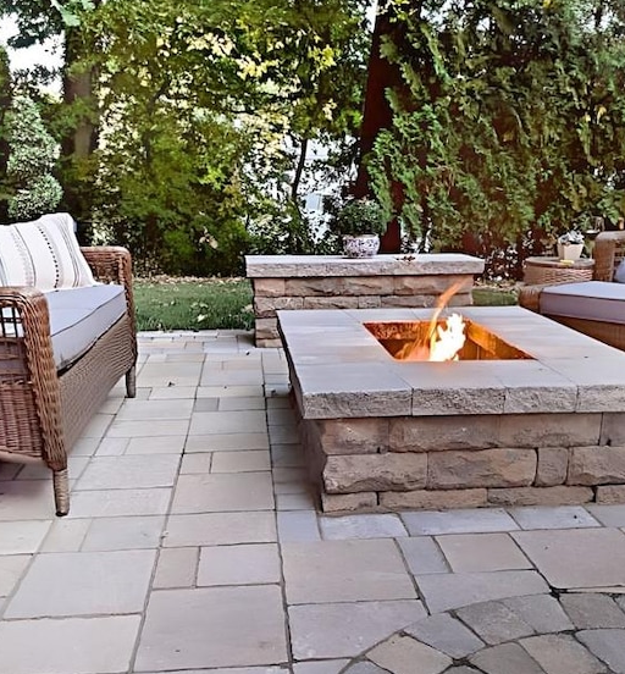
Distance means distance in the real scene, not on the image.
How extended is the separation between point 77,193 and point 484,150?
2.89 m

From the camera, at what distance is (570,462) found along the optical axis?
1.93 metres

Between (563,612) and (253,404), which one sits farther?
(253,404)

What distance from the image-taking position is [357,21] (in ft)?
16.1

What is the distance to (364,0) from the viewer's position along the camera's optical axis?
4.87 m

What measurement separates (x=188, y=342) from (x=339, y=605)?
2.93 meters

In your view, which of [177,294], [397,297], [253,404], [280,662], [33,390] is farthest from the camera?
[177,294]

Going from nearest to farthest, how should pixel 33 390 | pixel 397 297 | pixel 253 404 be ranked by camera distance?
pixel 33 390
pixel 253 404
pixel 397 297

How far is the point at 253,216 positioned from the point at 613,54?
276 centimetres

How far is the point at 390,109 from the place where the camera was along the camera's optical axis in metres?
4.99

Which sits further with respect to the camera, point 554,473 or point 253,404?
point 253,404

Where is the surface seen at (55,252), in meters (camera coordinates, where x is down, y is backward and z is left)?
(-0.34, -2.81, 1.03)

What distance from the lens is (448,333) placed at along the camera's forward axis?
2599 millimetres

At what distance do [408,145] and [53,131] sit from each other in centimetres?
246

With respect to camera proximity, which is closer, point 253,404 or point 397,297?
point 253,404

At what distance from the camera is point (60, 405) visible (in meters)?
1.88

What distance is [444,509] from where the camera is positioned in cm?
191

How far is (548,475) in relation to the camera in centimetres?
193

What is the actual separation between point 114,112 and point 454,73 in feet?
7.88

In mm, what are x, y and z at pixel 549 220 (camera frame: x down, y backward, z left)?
(-850, -5139, -1733)

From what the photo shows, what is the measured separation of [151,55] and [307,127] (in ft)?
3.86

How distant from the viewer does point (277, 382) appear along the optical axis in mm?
3277

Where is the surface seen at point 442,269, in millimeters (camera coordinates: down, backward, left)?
(-388, -4025, -745)
